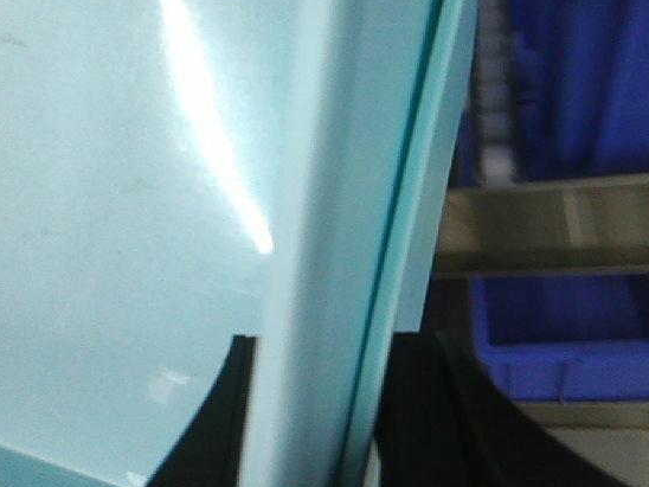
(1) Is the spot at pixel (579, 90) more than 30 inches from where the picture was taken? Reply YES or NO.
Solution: NO
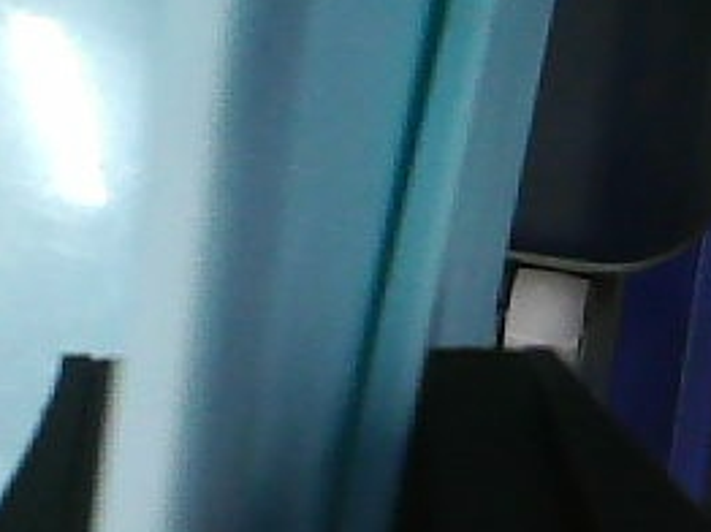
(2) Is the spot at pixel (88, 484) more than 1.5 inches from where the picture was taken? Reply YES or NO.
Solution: YES
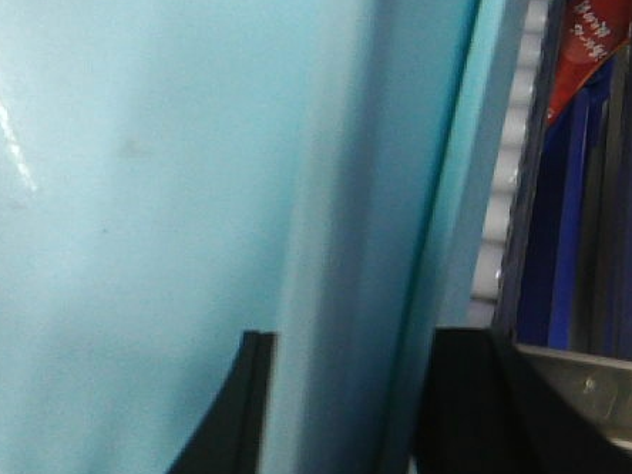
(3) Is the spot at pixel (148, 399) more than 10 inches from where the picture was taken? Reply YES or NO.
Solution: NO
